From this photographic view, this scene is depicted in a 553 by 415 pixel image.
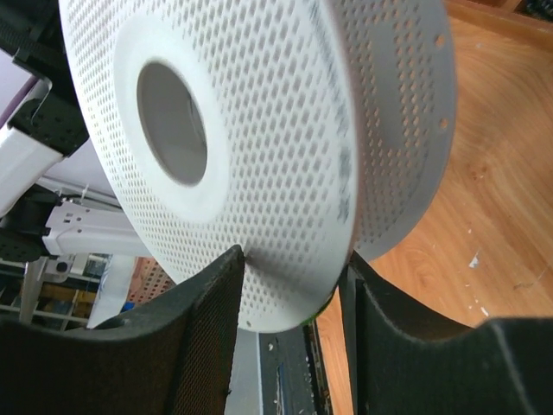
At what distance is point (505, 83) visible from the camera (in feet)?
1.07

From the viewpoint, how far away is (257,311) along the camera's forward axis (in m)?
0.16

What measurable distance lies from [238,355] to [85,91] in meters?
0.56

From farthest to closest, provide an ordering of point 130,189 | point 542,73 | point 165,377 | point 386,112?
1. point 542,73
2. point 130,189
3. point 386,112
4. point 165,377

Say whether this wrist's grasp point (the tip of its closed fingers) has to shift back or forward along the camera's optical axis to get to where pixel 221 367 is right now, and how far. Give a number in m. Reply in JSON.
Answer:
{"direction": "back", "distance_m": 0.047}

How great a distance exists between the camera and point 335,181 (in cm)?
10.3

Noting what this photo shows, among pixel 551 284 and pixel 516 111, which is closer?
pixel 551 284

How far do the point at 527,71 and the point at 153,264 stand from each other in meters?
0.93

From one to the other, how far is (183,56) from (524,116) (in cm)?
29.6

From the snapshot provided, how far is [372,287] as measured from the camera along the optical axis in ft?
0.32

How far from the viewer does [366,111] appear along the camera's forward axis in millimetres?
159

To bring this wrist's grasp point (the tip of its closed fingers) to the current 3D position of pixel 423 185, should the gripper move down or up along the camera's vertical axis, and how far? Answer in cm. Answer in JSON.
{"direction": "up", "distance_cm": 2.8}

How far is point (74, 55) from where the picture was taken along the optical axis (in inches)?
8.15

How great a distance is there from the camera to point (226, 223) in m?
0.15

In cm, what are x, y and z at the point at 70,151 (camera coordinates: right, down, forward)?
(-20.4, -5.6, 38.5)

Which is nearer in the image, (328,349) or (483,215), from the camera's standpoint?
(483,215)

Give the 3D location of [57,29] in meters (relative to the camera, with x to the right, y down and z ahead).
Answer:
(-0.174, -0.142, 0.308)

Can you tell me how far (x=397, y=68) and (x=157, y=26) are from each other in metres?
0.09

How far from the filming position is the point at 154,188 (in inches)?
7.67

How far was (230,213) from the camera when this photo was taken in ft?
0.49

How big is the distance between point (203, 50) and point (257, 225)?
6.2 cm

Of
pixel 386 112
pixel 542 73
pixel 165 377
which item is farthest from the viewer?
pixel 542 73

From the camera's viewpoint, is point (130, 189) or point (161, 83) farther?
point (130, 189)

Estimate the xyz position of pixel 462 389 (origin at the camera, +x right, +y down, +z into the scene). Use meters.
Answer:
(0.019, 0.019, 0.037)

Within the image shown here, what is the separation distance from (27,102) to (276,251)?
0.32m

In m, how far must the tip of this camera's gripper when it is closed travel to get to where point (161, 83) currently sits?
0.10

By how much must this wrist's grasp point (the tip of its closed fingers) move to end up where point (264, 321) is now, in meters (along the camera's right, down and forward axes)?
(-0.012, 0.030, 0.012)
